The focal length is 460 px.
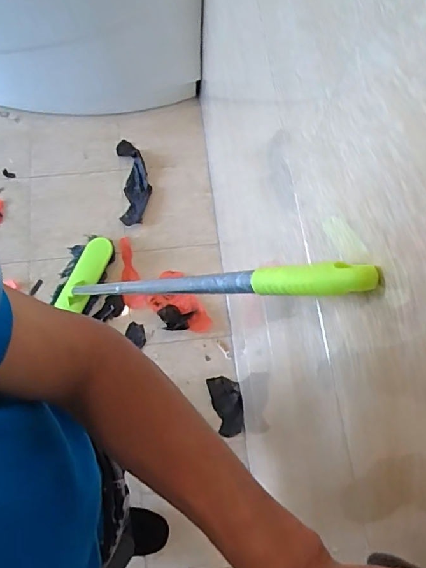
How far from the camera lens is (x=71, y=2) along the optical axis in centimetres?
88.4

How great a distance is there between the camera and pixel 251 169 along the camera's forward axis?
1366mm

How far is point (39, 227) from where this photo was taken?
125.5 cm

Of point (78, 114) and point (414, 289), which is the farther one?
point (78, 114)

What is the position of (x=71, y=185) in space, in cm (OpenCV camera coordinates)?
(-40.0, -28.0, 128.0)

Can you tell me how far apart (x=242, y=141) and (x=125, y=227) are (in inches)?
17.48

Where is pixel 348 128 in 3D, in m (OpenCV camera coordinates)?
(0.108, -0.124, 0.363)

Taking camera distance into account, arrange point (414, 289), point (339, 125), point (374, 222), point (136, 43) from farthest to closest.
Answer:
point (136, 43) > point (339, 125) > point (374, 222) > point (414, 289)

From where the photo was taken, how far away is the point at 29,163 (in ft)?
4.176

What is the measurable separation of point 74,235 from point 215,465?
1050 mm

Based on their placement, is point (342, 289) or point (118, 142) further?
point (118, 142)

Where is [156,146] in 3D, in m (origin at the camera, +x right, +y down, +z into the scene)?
(-0.172, -0.415, 1.369)

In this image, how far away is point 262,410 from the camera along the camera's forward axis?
4.025 ft

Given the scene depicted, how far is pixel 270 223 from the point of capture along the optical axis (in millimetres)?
1314

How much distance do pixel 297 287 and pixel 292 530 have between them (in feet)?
0.597

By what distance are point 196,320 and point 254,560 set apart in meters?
0.994

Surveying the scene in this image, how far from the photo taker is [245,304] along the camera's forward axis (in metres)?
1.281

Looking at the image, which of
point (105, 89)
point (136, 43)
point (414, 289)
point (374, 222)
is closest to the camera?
point (414, 289)

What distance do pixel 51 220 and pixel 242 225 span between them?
21.33 inches

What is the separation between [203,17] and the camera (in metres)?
1.119

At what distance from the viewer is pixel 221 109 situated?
4.522 feet

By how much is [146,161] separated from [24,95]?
366 mm

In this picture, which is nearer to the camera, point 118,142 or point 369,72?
point 369,72
